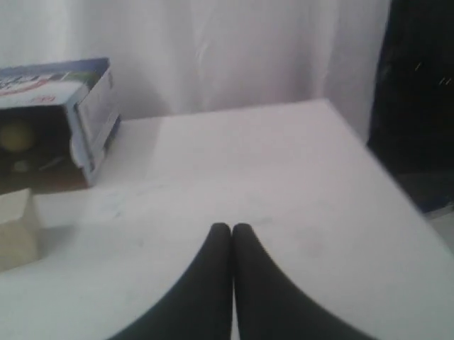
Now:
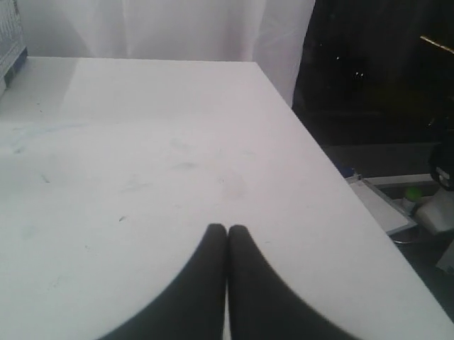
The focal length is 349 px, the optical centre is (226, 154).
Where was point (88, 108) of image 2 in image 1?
[173, 167]
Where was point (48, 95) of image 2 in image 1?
[139, 157]
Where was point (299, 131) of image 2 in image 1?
[381, 174]
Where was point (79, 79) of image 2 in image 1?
[163, 139]
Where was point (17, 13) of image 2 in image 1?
[112, 87]
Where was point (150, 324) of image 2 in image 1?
on the gripper
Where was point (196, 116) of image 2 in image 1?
[271, 166]
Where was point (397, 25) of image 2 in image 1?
out of view
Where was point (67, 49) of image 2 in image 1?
[152, 110]
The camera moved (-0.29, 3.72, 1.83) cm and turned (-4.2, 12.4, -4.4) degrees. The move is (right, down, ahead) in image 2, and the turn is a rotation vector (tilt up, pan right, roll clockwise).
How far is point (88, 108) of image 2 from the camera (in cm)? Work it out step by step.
Match in image 1: (173, 167)
Lens distortion: small
Corrected for the turn = (173, 167) rotated by (4.2, -12.4, 4.4) degrees = (92, 134)
Parallax in y = 134 - 108 = 26 px
Pixels from centre = 134 - 154 = -20 px
Depth = (focal length · move down - pixels from centre · move ahead) / parallax = (349 · 3.72 - (-20) · 1.83) / 26 = (1298.28 - (-36.6)) / 26 = 1334.88 / 26 = 51.3 cm
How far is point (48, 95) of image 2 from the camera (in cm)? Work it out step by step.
Match in image 1: (139, 157)
Lens distortion: small
Corrected for the turn = (139, 157) rotated by (4.2, -12.4, 4.4) degrees = (53, 120)
Parallax in y = 120 - 95 = 25 px
Pixels from centre = 120 - 154 = -34 px
Depth = (focal length · move down - pixels from centre · move ahead) / parallax = (349 · 3.72 - (-34) · 1.83) / 25 = (1298.28 - (-62.22)) / 25 = 1360.5 / 25 = 54.4 cm
